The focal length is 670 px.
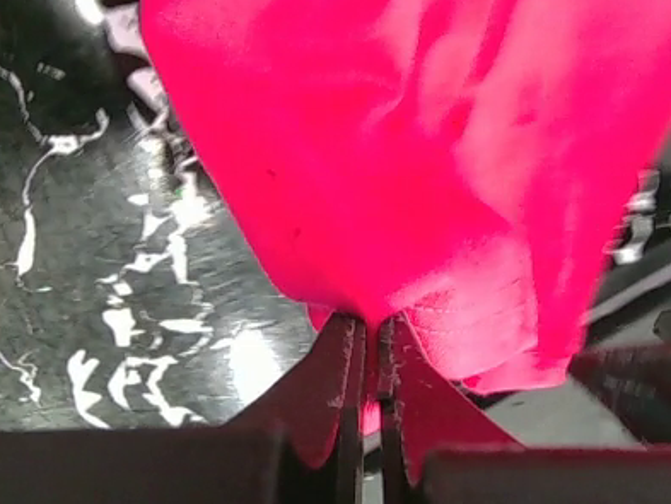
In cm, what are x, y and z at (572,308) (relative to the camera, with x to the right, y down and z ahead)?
(10.6, 2.5, 29.0)

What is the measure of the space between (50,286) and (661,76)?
0.790 ft

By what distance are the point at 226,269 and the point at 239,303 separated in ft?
0.049

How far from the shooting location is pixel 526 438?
0.077m

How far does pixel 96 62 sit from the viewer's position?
0.174 m

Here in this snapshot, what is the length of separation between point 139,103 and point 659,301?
11.73 inches

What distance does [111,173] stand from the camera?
18.8 cm

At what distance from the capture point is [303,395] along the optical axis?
9.4cm

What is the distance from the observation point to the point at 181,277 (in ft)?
0.702

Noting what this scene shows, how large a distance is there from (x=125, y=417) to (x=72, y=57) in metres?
0.120

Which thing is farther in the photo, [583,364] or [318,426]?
[583,364]

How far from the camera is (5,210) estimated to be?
0.593ft

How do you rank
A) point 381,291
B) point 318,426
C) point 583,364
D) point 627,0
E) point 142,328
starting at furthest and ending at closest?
point 583,364, point 627,0, point 142,328, point 381,291, point 318,426

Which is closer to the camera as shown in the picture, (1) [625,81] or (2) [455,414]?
(2) [455,414]

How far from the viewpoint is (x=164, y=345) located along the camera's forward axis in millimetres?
223

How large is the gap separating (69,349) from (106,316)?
15 millimetres

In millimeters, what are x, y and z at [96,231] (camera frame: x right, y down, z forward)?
(-68, -6, 195)

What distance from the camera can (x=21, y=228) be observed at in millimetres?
185

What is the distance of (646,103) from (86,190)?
0.217 meters

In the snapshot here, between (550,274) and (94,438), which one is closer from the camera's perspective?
(94,438)

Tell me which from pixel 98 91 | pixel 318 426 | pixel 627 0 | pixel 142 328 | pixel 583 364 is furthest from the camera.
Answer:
pixel 583 364

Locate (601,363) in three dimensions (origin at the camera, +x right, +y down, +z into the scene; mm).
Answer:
(106, 44, 257)

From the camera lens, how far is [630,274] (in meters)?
0.334
